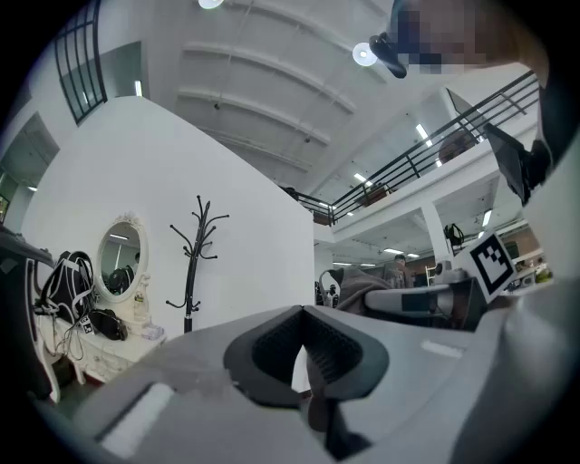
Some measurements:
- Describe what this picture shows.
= A wide-angle view past a dark gripper shows a large white room with a coat rack, a white dressing table with an oval mirror, and a railed upper level under a high ceiling.
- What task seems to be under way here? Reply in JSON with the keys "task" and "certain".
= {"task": "unclear; the gripper is open with nothing plainly held in it", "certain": false}
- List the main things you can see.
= Coat rack, oval mirror, white dressing table, black bags, railing, ceiling lights, gripper, black-and-white square marker
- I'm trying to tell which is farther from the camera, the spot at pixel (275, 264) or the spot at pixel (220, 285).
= spot at pixel (275, 264)
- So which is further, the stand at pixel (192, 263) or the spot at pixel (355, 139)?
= spot at pixel (355, 139)
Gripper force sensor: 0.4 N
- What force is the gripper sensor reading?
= 0.4 N
